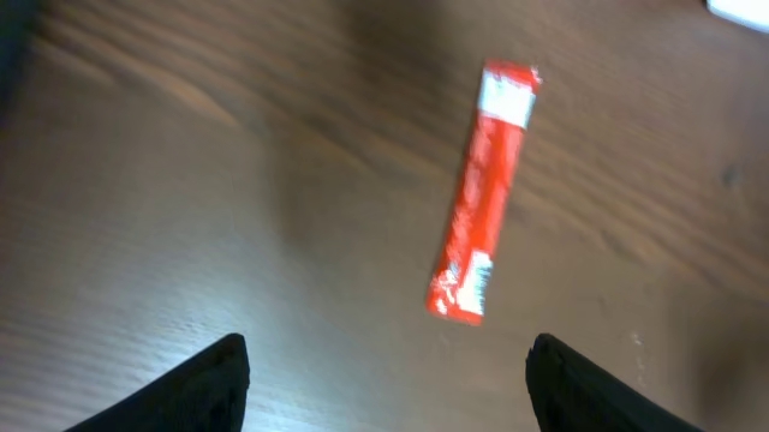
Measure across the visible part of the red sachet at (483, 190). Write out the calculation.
Real size ≈ 16.3 cm
Opposite edges: (452, 318), (514, 65)
Apparent size = √((514 − 452)² + (318 − 65)²) = 260 px
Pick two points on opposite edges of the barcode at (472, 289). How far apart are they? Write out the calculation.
Real size ≈ 3.8 cm
Opposite edges: (468, 311), (480, 251)
Apparent size = √((480 − 468)² + (311 − 251)²) = 61 px
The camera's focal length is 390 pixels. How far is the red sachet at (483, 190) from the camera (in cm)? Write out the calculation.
Distance from the camera = focal length × real size ÷ apparent size = 390 × 16.3 ÷ 260 = 24.4 cm
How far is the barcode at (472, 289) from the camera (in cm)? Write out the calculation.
Distance from the camera = focal length × real size ÷ apparent size = 390 × 3.8 ÷ 61 = 24.3 cm
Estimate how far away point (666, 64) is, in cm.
27.7
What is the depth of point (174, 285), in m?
0.201
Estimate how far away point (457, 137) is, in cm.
23.8
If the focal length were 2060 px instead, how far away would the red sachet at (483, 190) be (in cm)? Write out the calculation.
Distance from the camera = focal length × real size ÷ apparent size = 2060 × 16.3 ÷ 260 = 129.1 cm
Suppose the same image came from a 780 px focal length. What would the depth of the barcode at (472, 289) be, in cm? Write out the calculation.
Distance from the camera = focal length × real size ÷ apparent size = 780 × 3.8 ÷ 61 = 48.6 cm
